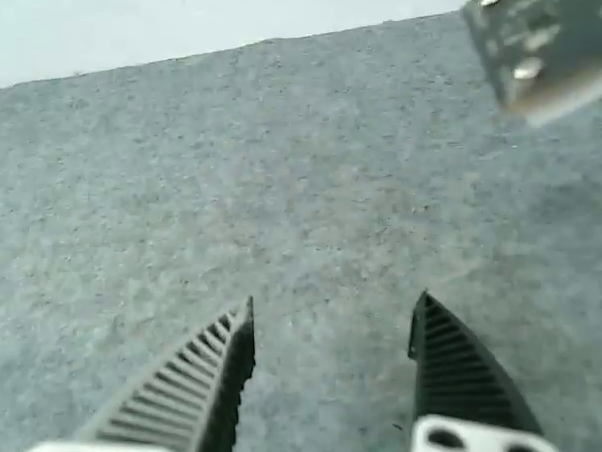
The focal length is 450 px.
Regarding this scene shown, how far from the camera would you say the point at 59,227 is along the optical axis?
0.298 meters

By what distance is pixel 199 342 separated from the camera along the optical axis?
0.340ft

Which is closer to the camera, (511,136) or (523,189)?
(523,189)

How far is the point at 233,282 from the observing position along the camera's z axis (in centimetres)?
23.7

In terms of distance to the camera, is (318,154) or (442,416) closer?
(442,416)

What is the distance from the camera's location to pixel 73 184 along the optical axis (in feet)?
1.066

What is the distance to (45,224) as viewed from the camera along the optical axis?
0.991 feet

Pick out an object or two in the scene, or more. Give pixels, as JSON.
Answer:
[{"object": "small circuit board", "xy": [543, 44]}]

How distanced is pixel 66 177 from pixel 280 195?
0.562ft

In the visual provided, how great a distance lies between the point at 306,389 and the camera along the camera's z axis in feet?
0.631

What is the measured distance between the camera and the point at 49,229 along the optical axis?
0.978ft

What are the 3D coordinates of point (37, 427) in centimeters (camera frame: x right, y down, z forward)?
(-12.2, 9.3, 20.8)

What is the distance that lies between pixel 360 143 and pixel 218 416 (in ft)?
0.733

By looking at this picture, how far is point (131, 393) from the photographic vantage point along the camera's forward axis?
8.8 centimetres

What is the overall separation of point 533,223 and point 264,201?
145 mm

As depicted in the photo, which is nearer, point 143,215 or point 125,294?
point 125,294

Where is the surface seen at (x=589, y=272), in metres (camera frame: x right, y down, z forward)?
(0.127, 0.021, 0.200)

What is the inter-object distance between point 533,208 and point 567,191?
2.0 centimetres
